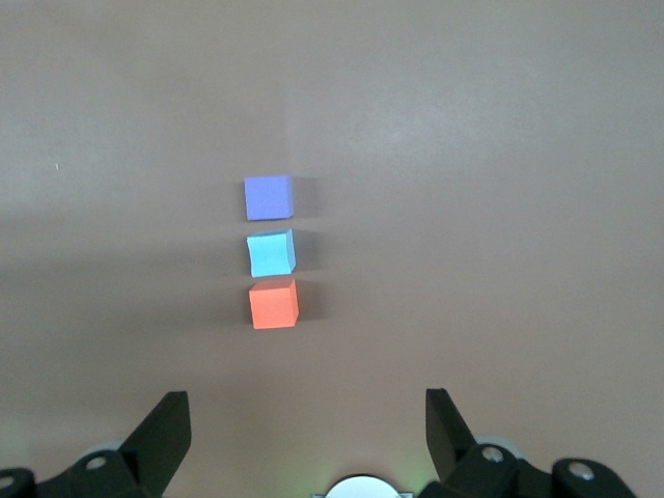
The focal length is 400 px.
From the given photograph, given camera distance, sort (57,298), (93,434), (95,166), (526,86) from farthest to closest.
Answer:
1. (93,434)
2. (57,298)
3. (95,166)
4. (526,86)

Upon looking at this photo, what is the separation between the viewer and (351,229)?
639 mm

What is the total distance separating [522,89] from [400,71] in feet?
0.60

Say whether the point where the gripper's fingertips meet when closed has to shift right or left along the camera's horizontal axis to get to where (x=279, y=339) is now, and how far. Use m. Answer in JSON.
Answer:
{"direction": "left", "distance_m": 0.082}

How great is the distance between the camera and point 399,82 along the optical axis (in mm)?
596

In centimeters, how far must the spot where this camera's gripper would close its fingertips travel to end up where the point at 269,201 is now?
43.4

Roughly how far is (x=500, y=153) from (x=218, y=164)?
435 mm

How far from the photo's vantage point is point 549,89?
590 millimetres

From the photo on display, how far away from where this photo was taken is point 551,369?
668mm

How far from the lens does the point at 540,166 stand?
610 mm

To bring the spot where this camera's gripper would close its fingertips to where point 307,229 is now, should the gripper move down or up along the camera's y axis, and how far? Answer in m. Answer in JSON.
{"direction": "up", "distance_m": 0.093}

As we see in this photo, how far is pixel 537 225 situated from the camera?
62.6 centimetres

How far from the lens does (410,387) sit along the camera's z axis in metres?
0.68

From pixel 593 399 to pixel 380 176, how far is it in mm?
524

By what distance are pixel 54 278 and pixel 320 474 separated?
0.57 m

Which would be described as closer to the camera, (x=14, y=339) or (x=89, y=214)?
(x=89, y=214)

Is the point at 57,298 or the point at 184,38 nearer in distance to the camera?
the point at 184,38

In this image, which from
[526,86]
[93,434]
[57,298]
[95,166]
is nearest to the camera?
[526,86]

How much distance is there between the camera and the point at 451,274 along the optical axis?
0.65 metres

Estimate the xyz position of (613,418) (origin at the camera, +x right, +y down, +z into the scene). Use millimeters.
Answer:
(477, 287, 680)

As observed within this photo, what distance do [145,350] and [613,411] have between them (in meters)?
0.81

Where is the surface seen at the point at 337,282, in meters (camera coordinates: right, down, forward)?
(0.005, 0.052, 0.655)

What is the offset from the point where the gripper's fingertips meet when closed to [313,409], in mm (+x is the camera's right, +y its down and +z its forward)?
(-25, 217, 534)

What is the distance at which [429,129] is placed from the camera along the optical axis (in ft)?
1.99

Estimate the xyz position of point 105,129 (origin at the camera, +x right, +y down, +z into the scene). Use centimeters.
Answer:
(-36.0, -19.1, 62.4)

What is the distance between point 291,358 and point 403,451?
0.859 ft

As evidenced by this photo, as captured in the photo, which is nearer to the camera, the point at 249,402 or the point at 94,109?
the point at 94,109
